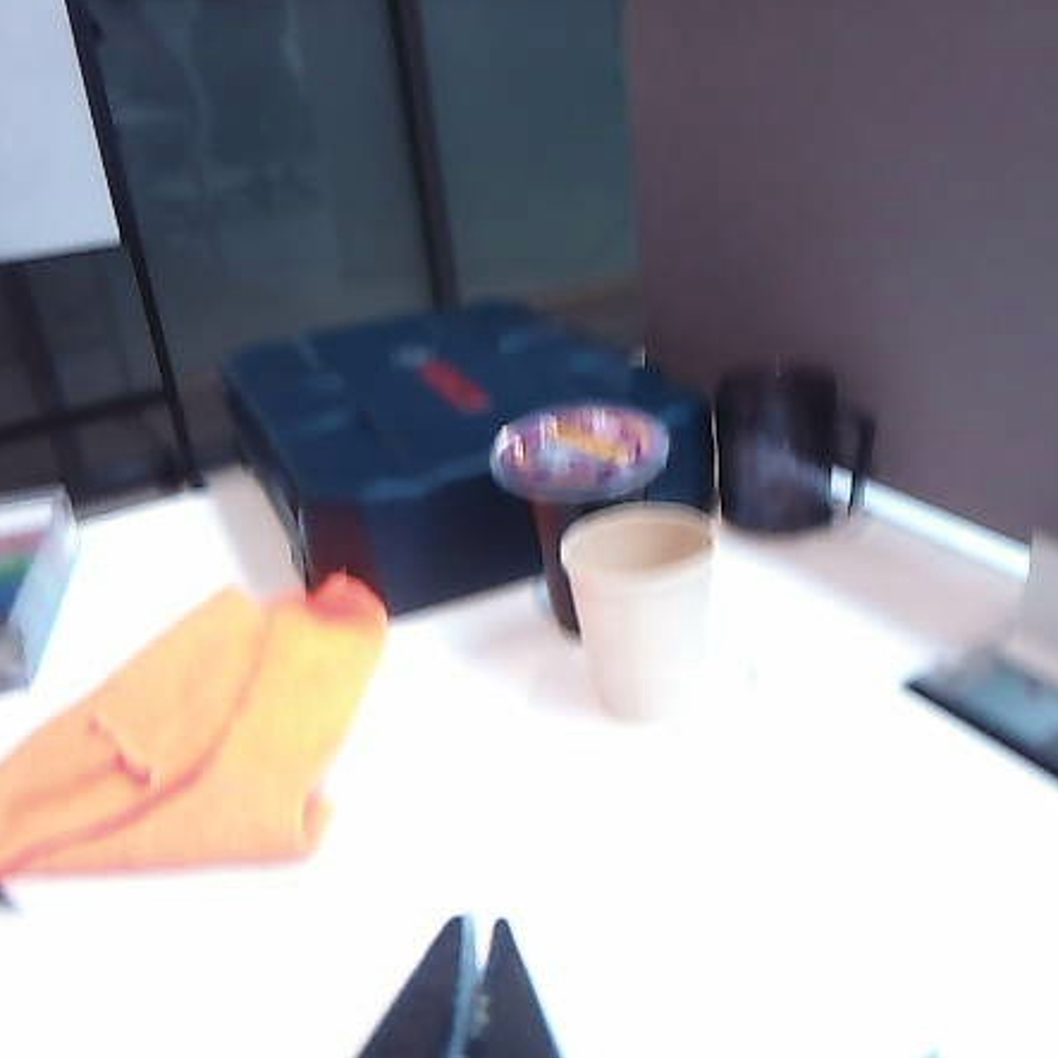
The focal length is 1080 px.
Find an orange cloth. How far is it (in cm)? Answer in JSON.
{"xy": [192, 763], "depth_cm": 53.0}
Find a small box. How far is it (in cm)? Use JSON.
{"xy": [366, 423], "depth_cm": 71.7}
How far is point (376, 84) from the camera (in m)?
2.667
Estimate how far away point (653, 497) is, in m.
0.609
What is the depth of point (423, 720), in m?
0.560
